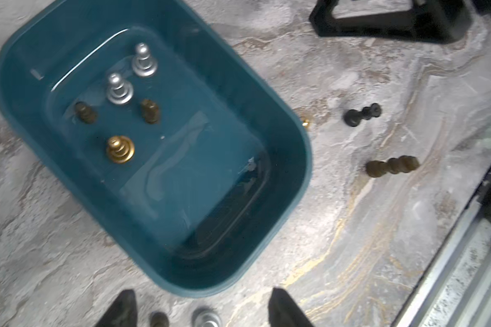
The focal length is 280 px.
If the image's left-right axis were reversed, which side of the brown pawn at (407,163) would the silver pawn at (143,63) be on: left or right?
right
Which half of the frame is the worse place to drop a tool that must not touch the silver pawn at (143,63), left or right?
left
